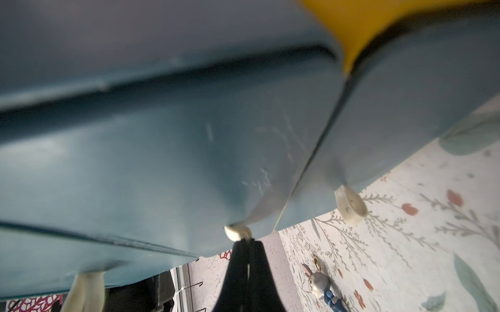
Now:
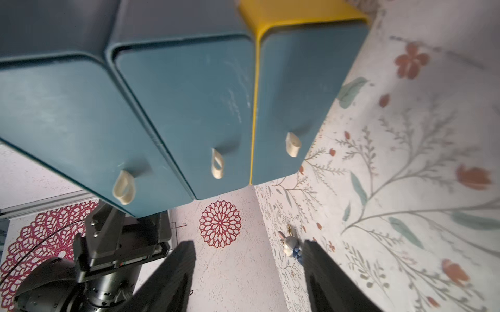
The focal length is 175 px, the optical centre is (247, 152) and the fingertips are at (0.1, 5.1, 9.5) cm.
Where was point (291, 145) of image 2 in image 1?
[349, 208]
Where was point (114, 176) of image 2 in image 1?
[67, 283]
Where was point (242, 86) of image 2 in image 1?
[289, 158]
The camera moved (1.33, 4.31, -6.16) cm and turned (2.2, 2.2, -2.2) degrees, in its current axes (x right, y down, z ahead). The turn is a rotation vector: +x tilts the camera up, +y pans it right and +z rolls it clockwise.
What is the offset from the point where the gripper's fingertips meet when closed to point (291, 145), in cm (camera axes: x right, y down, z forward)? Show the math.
Match in image 1: (349, 208)
Lens distortion: small
Without the rotation = (349, 208) rotated by (-2.2, -2.2, 2.2) degrees = (339, 218)
Shift in y = 218 − 145 = 73 px
Pixels from centre = 218 − 152 = 66 px
Depth = (focal length × move down − pixels from centre × move ahead) / shift = (175 × 4.31 − 66 × (-6.16)) / 73 = (754.25 − (-406.56)) / 73 = 1160.81 / 73 = 15.9 cm
Right of the camera = (x − centre x) × depth / focal length = (291 − 247) × 15.9 / 175 = 4.0 cm
Down from the camera = (y − centre y) × depth / focal length = (145 − 152) × 15.9 / 175 = -0.6 cm
Offset = (right, down, depth) − fingertips = (4.0, -0.6, 15.9) − (0.1, 5.1, 9.5) = (3.9, -5.7, 6.4) cm
Between the fingers? no
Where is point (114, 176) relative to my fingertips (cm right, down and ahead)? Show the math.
Match in image 1: (67, 283)
Lens distortion: small
Without the rotation = (67, 283) rotated by (-2.2, -2.2, 2.2) degrees = (41, 292)
Shift in y = 292 − 176 = 116 px
Pixels from centre = 292 − 152 = 140 px
Depth = (focal length × move down − pixels from centre × move ahead) / shift = (175 × 4.31 − 140 × (-6.16)) / 116 = (754.25 − (-862.4)) / 116 = 1616.65 / 116 = 13.9 cm
Right of the camera = (x − centre x) × depth / focal length = (114 − 247) × 13.9 / 175 = -10.6 cm
Down from the camera = (y − centre y) × depth / focal length = (176 − 152) × 13.9 / 175 = 1.9 cm
Offset = (right, down, depth) − fingertips = (-10.6, 1.9, 13.9) − (0.1, 5.1, 9.5) = (-10.7, -3.2, 4.4) cm
Between the fingers? no
